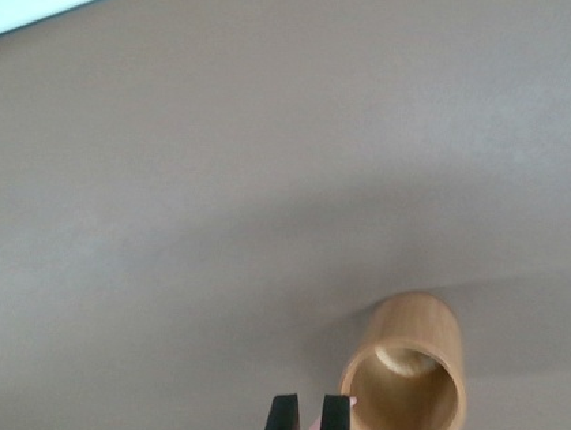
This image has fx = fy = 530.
[INFO] the point at (x=42, y=387) depth (from camera): 0.559 m
[INFO] the point at (x=175, y=407) or the point at (x=398, y=400) nearer camera: the point at (x=398, y=400)
[INFO] depth to the point at (x=345, y=133): 0.450 m
